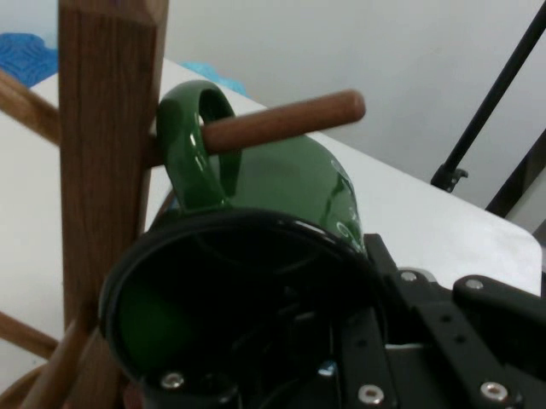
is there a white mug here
No.
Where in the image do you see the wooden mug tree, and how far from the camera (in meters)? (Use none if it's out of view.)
(107, 128), 0.138 meters
